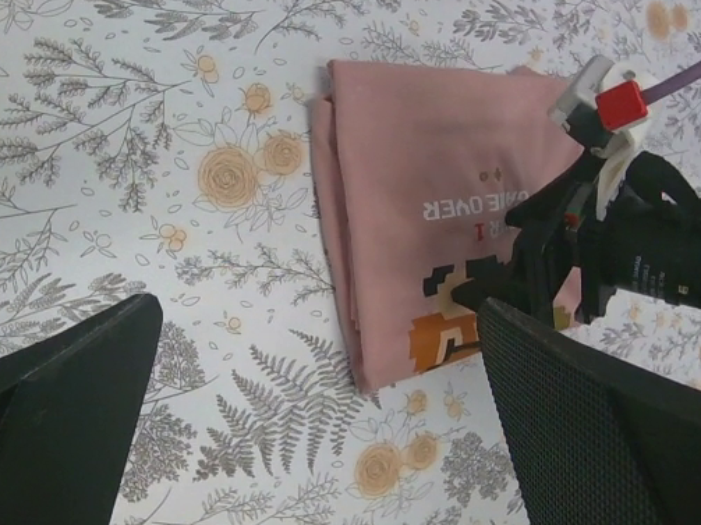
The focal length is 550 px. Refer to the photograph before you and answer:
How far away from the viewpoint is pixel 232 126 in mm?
341

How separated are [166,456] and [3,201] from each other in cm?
17.4

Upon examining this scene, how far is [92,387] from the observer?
0.107 meters

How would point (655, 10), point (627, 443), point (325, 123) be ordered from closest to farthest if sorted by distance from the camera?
1. point (627, 443)
2. point (325, 123)
3. point (655, 10)

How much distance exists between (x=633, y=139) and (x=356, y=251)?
0.565 feet

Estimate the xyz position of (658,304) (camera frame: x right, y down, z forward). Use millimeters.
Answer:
(319, 43, 583)

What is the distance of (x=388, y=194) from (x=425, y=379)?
0.149 metres

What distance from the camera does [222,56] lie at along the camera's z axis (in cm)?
33.6

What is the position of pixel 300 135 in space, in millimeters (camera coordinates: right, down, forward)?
(-34, -86, 366)

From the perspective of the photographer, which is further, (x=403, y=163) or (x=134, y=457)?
(x=403, y=163)

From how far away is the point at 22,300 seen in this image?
285mm

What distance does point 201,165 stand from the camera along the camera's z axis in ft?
1.089

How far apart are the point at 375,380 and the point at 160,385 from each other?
14.1cm

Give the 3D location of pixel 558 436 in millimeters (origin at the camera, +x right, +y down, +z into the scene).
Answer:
(38, 32, 102)

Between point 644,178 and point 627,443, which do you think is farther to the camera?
point 644,178

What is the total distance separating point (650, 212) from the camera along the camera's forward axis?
31.7cm

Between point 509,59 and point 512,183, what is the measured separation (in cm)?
11.3

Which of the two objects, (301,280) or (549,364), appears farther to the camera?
(301,280)

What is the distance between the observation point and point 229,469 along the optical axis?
0.349 m

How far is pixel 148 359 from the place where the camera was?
0.143 m

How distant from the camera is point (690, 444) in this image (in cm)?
6.7

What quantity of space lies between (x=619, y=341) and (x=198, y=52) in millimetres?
470

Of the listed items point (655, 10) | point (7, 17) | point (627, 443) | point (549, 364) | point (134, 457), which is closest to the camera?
point (627, 443)
